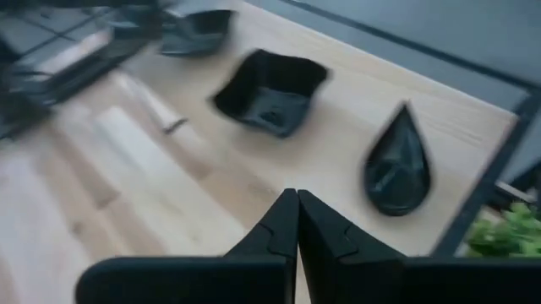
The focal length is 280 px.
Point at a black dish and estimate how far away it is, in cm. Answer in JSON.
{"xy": [264, 98], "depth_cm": 28.7}
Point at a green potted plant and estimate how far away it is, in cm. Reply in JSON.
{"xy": [508, 237], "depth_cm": 22.4}
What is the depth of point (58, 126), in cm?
52.2
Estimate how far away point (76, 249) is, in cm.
38.5
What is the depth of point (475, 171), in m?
0.223
